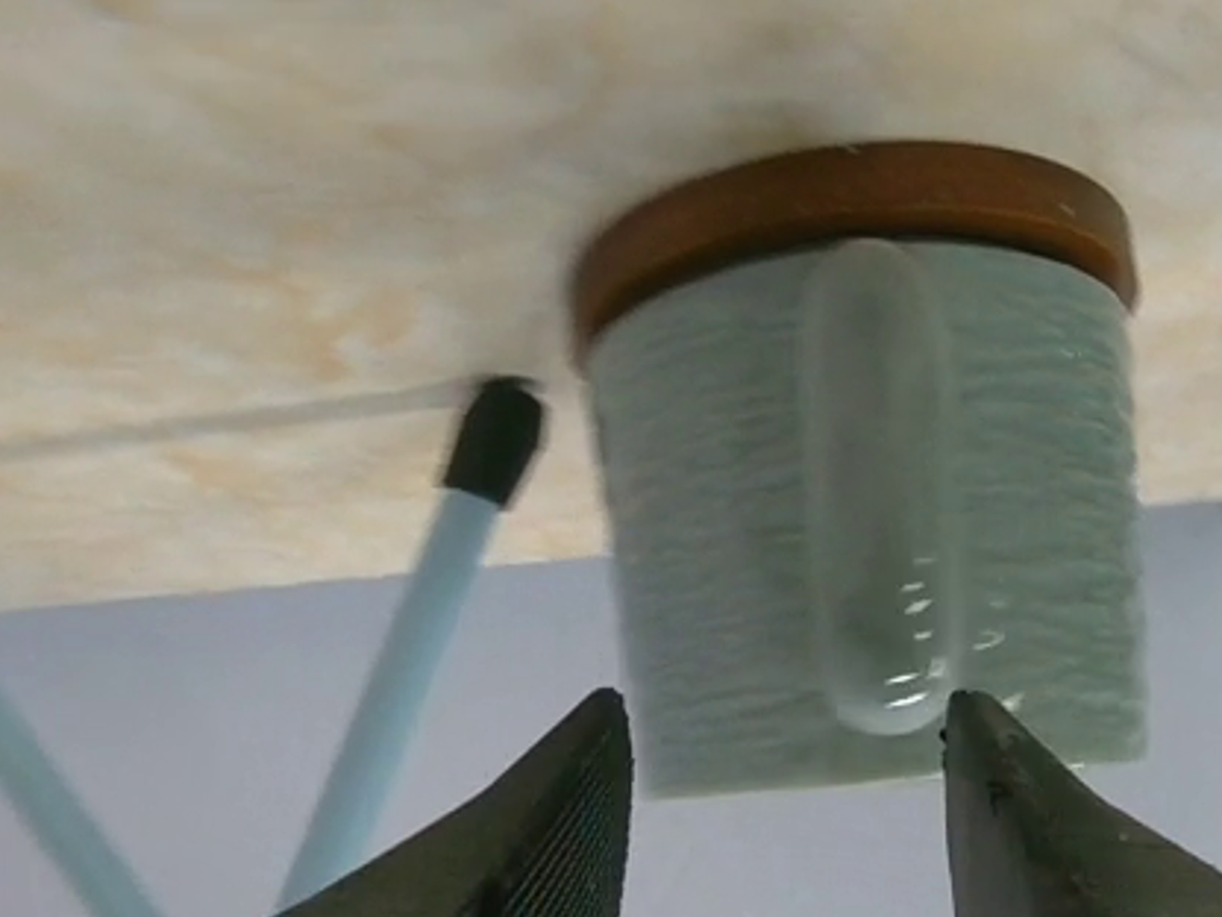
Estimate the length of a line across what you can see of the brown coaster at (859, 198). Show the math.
Physical size ≈ 9.5 cm
Edges: (581, 257), (1123, 216)
Size in the image = √((1123 - 581)² + (257 - 216)²) = 544 px
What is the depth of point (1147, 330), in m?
0.288
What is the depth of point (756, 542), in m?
0.196
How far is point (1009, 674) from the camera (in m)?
0.182
